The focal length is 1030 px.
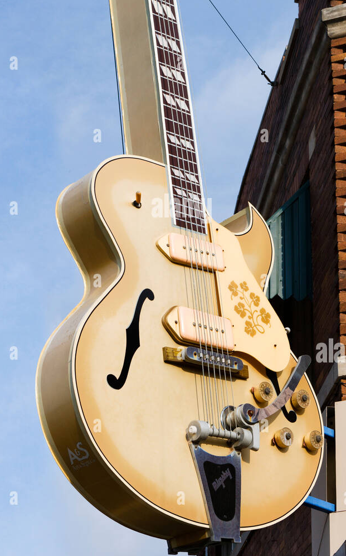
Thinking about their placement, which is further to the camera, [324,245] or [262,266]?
[324,245]

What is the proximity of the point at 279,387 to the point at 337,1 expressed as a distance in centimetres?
408

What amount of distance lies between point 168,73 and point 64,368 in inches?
114

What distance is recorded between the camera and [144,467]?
5931mm

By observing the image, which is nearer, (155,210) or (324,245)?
(155,210)

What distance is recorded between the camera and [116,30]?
26.4ft

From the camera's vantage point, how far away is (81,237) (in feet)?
21.7

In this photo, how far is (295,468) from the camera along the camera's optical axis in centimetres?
670

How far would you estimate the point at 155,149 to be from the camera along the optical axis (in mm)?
7508

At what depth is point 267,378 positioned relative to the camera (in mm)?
6920

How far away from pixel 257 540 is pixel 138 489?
537cm

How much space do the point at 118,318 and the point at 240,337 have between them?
1.03m

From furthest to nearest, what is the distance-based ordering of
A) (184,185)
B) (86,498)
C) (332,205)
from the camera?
(332,205), (184,185), (86,498)

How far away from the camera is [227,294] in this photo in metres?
7.02

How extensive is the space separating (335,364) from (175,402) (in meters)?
2.26

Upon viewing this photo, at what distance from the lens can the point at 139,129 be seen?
25.3 ft

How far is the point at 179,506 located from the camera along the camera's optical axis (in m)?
5.97

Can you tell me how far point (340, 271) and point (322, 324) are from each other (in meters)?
0.66

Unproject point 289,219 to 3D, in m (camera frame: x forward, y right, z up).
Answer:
(10.01, 1.14, 0.57)

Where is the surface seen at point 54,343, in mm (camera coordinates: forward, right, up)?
(6153, -707, -391)

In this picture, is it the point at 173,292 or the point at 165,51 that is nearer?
the point at 173,292

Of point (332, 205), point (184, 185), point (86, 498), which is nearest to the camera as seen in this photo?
point (86, 498)

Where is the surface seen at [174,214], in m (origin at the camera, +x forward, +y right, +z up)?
(7.01, 0.01, 0.43)
